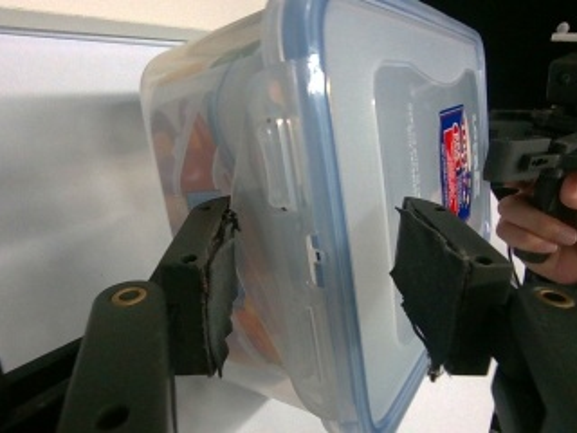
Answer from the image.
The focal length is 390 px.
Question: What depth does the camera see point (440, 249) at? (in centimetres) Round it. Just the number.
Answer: 8

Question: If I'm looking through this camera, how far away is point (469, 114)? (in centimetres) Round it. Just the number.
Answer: 21

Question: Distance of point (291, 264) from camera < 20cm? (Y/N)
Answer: Y

